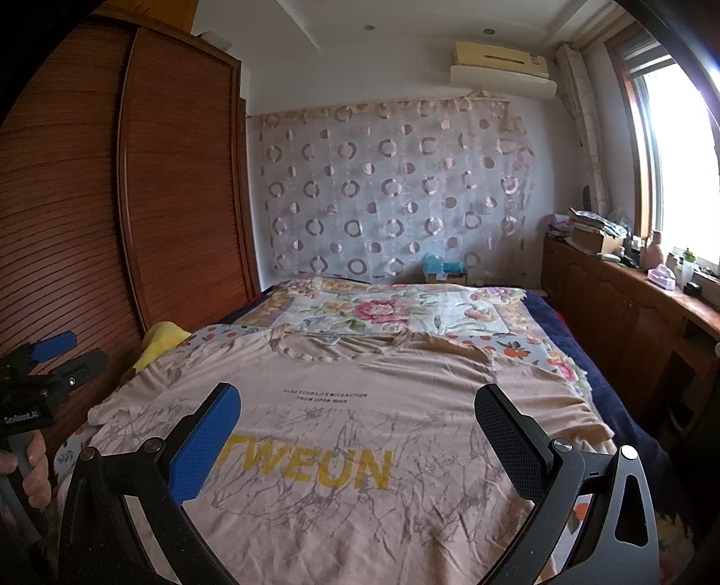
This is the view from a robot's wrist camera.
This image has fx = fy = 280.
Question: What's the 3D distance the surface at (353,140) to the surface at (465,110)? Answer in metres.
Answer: ~0.91 m

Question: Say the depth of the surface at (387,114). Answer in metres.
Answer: ~1.70 m

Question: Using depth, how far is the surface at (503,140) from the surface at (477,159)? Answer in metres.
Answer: ~0.29 m

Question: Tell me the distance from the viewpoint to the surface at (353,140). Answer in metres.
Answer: ~1.82 m

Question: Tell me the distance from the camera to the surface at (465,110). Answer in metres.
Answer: ~1.56 m

